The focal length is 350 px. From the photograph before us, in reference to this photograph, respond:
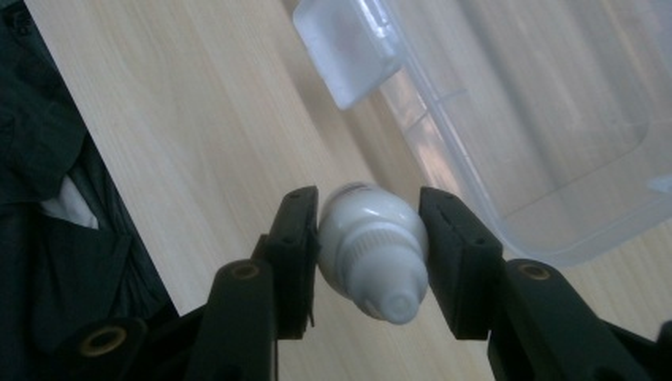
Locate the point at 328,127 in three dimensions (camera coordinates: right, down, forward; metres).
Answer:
(-0.005, -0.048, 0.266)

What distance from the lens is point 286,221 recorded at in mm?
86

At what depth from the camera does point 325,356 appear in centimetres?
26.8

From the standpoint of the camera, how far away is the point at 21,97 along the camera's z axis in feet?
1.115

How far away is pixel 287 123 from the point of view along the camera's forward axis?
26.6 cm

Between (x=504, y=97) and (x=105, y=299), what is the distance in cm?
42.0

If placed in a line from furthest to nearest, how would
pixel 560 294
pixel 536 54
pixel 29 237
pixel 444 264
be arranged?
pixel 29 237 > pixel 536 54 > pixel 444 264 > pixel 560 294

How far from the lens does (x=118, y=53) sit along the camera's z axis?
0.266 m

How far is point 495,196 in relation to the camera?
0.266m

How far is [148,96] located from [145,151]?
4.3cm

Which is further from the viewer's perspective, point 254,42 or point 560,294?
point 254,42

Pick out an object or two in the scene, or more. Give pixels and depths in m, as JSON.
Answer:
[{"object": "small white bottle", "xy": [373, 250], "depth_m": 0.077}]

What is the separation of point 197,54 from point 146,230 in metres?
0.142

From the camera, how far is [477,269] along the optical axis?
0.073 meters

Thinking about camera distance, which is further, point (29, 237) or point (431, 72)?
point (29, 237)

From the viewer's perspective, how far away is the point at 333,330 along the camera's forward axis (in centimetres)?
26.8

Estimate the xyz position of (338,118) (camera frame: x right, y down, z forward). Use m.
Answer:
(0.002, -0.055, 0.266)

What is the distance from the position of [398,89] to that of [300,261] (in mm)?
220
